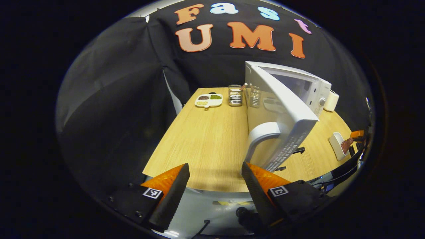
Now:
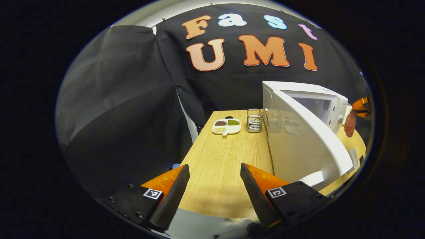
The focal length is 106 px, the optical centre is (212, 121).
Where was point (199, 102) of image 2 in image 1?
[185, 80]
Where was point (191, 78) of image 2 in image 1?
[178, 58]
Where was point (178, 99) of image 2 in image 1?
[164, 78]
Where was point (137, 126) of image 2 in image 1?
[125, 104]
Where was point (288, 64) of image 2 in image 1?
[274, 49]
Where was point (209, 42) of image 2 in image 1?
[198, 27]
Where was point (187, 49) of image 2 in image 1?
[176, 33]
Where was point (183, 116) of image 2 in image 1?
[168, 93]
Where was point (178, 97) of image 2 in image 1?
[164, 76]
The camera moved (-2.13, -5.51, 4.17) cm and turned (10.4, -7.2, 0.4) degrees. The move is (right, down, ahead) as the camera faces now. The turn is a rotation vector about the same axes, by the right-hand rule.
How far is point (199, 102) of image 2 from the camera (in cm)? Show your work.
Match in image 1: (185, 80)
Lens distortion: too large to triangulate
Depth ~ 102.7 cm
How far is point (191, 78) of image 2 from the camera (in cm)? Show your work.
Match in image 1: (178, 58)
Lens distortion: too large to triangulate
Depth ~ 86.8 cm
